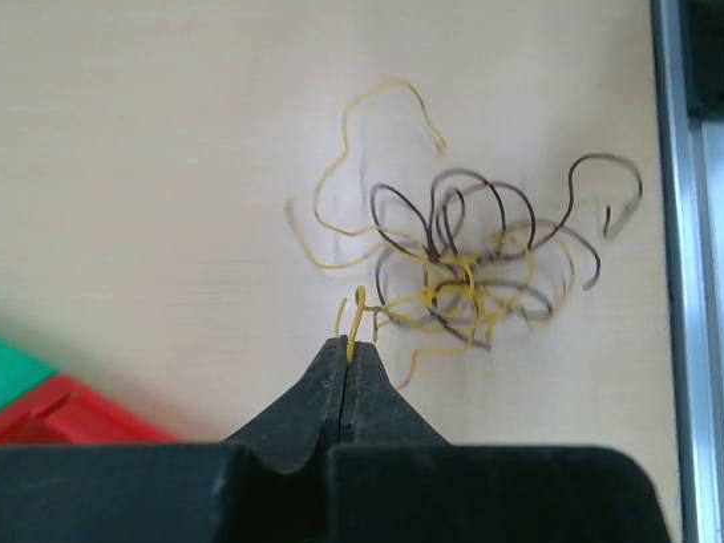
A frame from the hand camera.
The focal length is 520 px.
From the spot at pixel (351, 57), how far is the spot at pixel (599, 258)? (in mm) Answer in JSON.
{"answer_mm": 196}
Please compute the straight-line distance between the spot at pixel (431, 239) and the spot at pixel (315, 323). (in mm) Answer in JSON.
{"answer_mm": 83}
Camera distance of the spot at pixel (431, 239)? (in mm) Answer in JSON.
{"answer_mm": 306}
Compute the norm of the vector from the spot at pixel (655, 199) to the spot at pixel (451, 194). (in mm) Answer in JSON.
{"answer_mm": 118}
